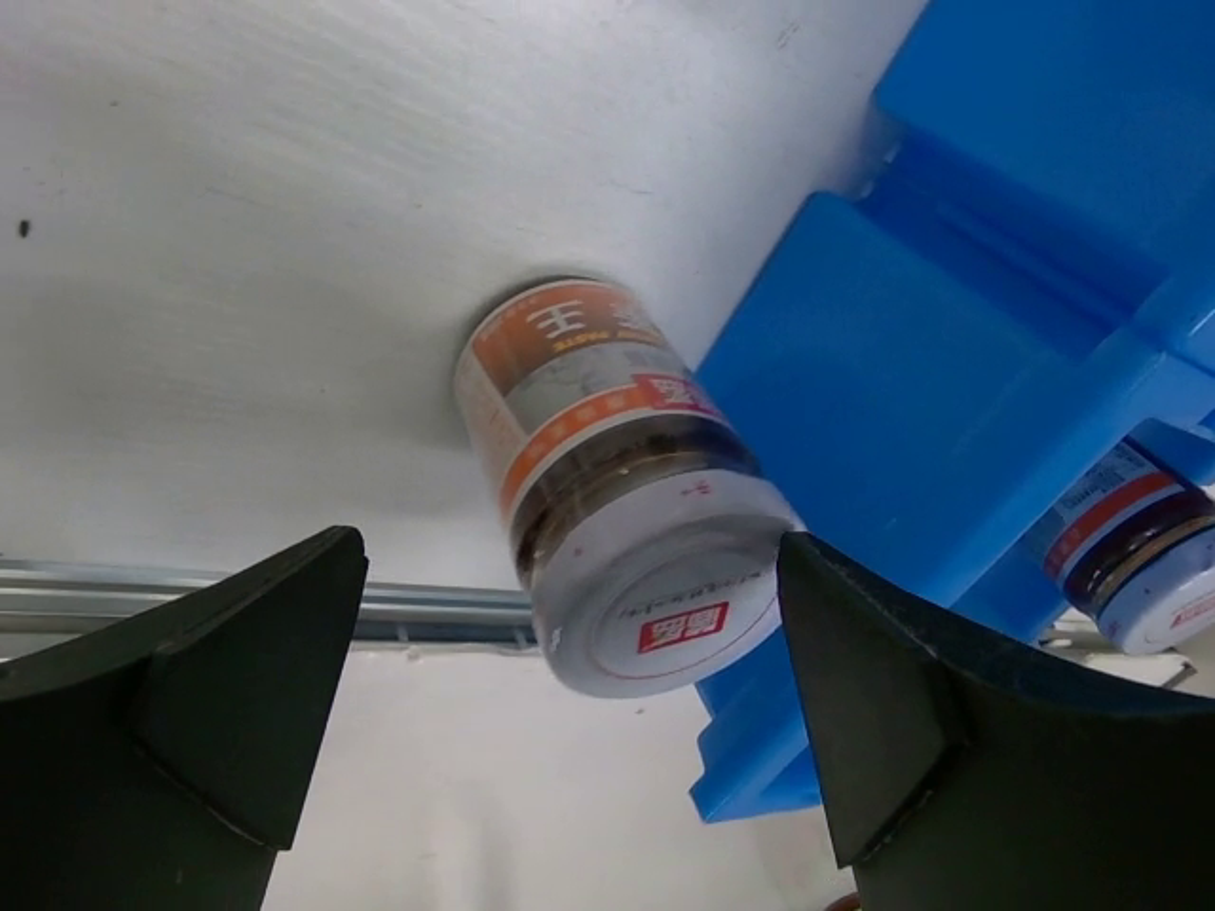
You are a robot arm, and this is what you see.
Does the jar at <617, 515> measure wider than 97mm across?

no

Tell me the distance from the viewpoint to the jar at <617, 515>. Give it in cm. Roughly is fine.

From where the picture was taken, the jar at <617, 515> is about 14cm away.

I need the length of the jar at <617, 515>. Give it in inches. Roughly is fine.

In real life, the jar at <617, 515> is about 4in long.

